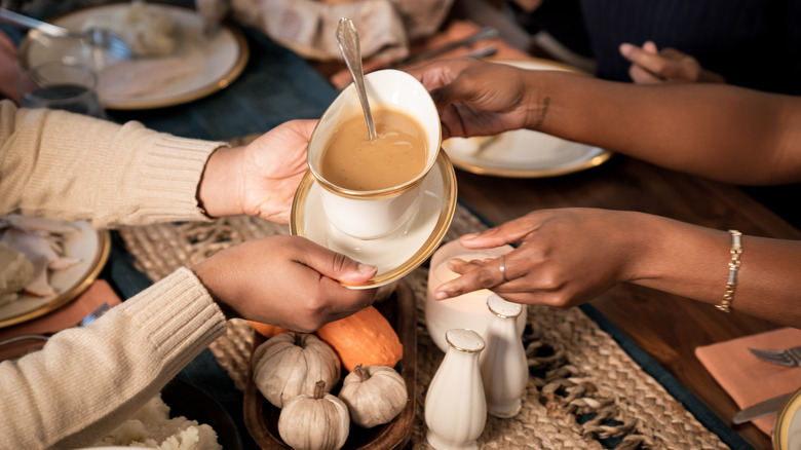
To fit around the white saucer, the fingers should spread 150 millimeters.
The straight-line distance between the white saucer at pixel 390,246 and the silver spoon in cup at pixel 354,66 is 169 millimeters.
